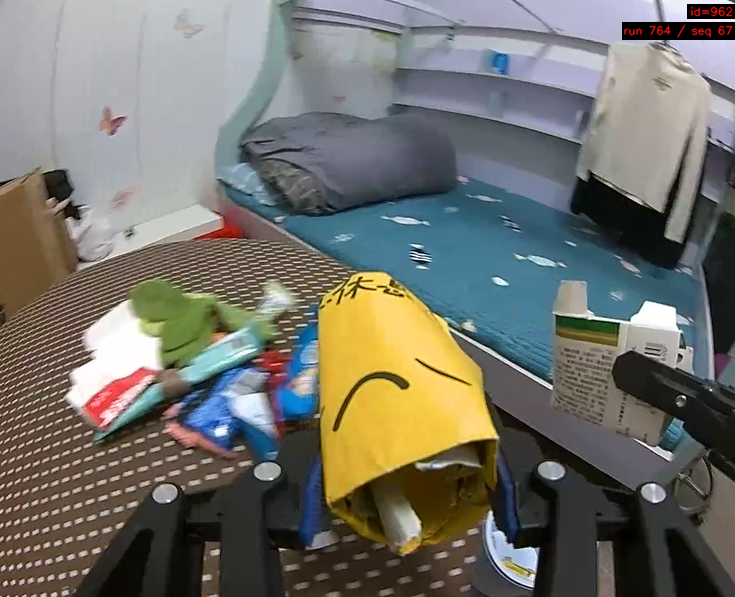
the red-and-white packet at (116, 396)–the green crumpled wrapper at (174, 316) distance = 83 millimetres.
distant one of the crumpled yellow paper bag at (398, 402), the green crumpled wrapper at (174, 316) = The green crumpled wrapper.
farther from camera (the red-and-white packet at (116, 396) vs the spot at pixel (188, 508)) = The red-and-white packet at (116, 396).
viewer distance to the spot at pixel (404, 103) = 1987 millimetres.
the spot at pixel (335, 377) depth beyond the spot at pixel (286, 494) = 30 millimetres.
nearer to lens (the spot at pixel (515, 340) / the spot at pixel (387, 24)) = The spot at pixel (515, 340).
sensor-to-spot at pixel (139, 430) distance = 200 millimetres.
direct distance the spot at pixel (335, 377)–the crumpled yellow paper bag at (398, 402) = 25 millimetres.
